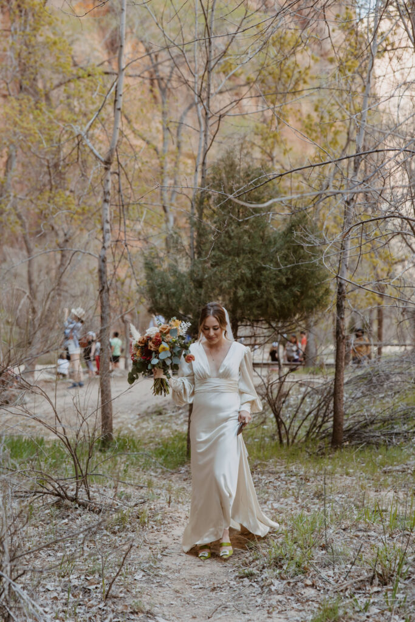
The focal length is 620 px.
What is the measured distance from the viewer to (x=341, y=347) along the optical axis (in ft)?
32.3

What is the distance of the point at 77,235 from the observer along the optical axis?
22.1 metres

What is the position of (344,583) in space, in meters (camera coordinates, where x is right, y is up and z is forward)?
(0.99, -1.97, 4.48)

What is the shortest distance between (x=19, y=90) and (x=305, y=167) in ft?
68.0

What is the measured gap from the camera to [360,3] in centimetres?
780

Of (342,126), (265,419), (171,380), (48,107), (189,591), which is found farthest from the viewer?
(48,107)

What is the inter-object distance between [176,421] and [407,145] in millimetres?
11232

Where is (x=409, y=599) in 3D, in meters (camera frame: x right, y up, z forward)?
(1.36, -1.94, 4.16)

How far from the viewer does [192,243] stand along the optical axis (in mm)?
10664

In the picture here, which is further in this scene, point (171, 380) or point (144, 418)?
point (144, 418)

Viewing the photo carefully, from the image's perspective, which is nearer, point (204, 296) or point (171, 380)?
point (171, 380)

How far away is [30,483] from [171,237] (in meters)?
5.44

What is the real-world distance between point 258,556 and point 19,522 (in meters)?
2.27

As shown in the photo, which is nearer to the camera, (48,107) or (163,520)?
(163,520)

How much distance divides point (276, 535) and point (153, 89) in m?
22.0

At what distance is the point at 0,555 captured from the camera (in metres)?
3.77

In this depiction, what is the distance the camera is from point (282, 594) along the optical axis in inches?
185

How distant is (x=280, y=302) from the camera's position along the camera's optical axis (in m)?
9.72

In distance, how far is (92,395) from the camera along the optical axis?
1567 centimetres

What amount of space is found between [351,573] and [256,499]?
1.53 metres

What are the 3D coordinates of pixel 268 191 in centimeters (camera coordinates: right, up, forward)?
(97, 191, 995)

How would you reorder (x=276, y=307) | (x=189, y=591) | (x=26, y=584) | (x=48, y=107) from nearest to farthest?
(x=26, y=584) < (x=189, y=591) < (x=276, y=307) < (x=48, y=107)

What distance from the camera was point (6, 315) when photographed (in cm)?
734
